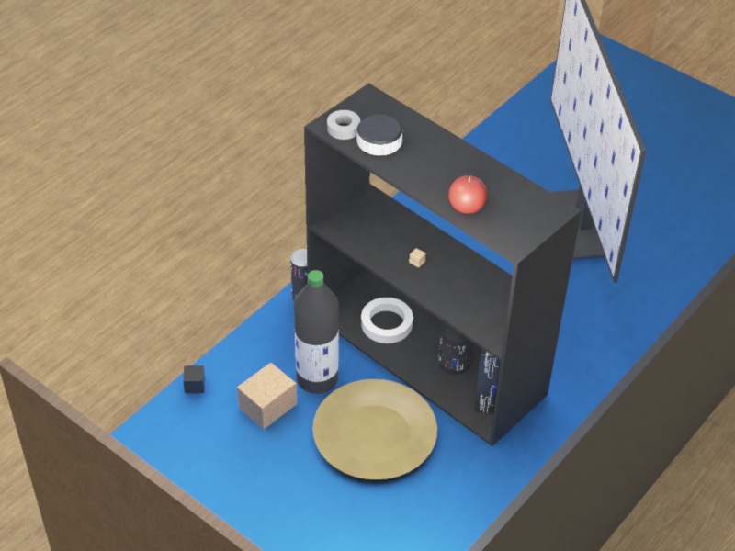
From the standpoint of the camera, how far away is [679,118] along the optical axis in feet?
11.299

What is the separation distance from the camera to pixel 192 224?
4010 mm

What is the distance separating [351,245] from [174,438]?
20.75 inches

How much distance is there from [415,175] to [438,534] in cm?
68.5

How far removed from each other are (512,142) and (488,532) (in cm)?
120.4

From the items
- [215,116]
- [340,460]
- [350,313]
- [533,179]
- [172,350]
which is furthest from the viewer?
[215,116]

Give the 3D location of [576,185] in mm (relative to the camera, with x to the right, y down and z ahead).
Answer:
(502, -215, 3268)

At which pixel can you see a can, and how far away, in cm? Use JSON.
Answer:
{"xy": [379, 135], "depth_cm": 251.8}

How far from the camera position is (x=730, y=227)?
3.180 m

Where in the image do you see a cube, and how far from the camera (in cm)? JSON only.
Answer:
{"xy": [194, 379], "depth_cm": 279.1}

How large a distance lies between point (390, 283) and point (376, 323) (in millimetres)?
289

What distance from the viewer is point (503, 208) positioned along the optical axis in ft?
8.005

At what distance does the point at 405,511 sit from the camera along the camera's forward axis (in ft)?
8.627

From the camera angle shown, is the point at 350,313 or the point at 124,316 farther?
the point at 124,316

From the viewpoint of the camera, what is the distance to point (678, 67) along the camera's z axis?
4556mm

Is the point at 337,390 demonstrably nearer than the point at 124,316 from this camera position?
Yes

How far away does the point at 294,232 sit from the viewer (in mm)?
3993

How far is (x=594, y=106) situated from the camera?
290.6 cm

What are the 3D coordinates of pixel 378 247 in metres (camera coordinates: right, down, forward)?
(0.023, -0.056, 2.737)
